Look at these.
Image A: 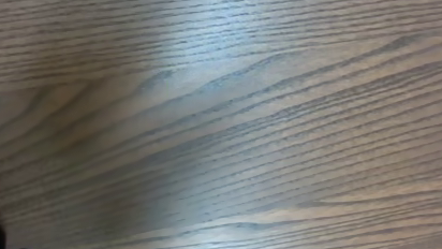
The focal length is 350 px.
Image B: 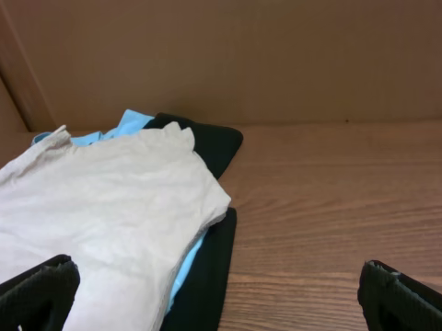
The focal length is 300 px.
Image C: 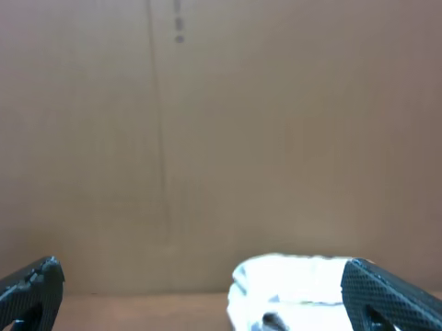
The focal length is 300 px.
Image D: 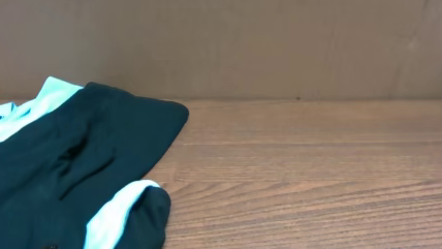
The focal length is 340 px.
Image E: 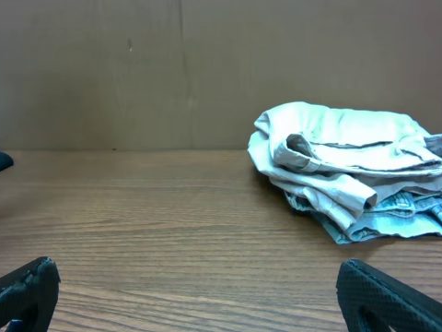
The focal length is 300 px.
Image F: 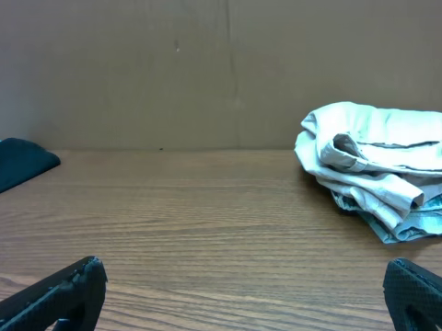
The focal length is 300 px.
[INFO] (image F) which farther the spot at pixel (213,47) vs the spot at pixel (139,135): the spot at pixel (139,135)
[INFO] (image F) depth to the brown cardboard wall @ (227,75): 0.568 meters
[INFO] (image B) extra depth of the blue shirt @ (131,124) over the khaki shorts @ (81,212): 0.232 meters
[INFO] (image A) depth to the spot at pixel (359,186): 0.289 meters
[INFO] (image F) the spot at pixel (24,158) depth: 0.679 meters
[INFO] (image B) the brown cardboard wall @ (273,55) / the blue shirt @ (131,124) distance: 0.290 meters
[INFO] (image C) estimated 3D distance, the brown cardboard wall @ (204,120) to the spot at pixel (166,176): 0.132 meters
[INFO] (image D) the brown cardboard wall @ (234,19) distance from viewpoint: 0.545 meters
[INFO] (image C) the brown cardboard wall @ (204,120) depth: 0.548 meters
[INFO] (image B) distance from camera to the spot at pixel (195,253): 0.315 meters
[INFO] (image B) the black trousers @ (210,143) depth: 0.523 meters
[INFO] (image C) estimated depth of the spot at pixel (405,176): 0.584 meters
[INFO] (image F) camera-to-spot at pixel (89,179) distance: 0.594 meters
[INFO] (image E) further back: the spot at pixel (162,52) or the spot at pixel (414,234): the spot at pixel (162,52)
